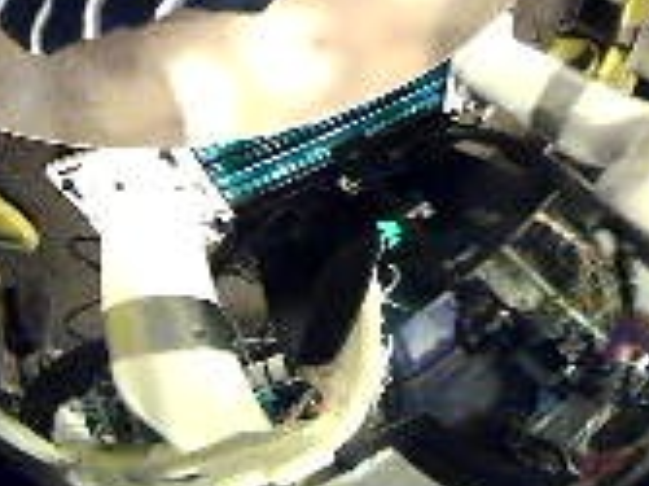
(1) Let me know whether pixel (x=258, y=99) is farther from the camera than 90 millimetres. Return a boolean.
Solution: True
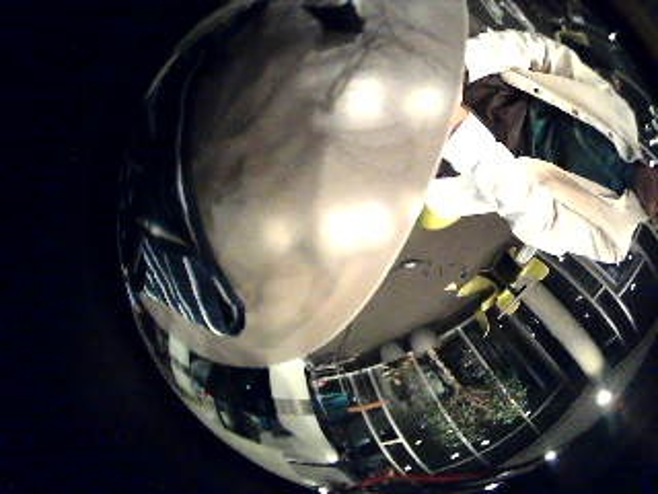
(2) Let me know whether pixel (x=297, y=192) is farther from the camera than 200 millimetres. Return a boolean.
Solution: False
